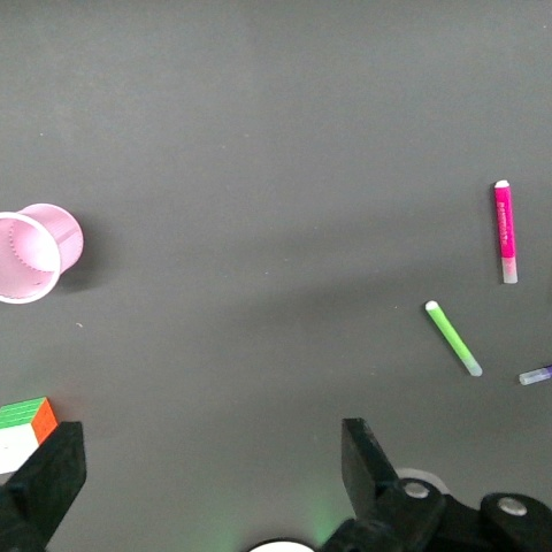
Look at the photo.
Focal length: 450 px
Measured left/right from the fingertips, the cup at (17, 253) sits 9.8in to the left.
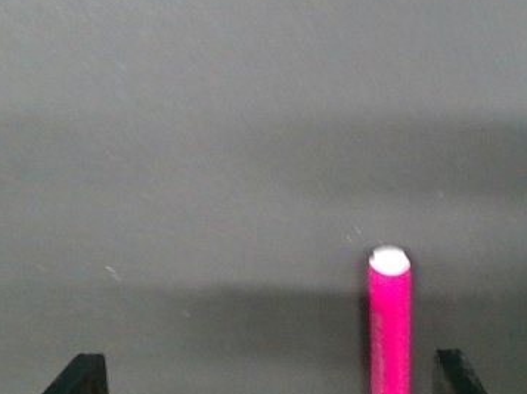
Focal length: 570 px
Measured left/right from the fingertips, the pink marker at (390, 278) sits 1.7in to the right.
